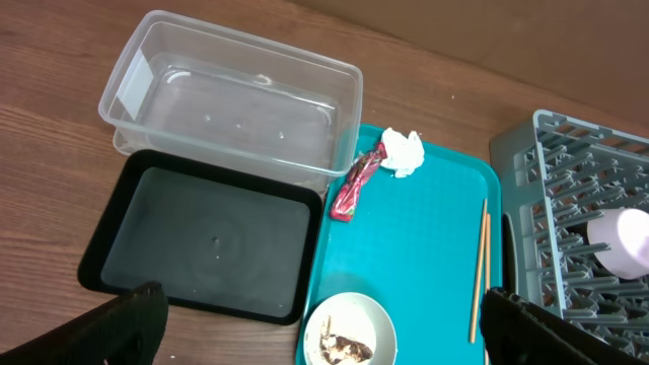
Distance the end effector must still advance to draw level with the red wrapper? 36.4 centimeters
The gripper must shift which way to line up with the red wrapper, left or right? right
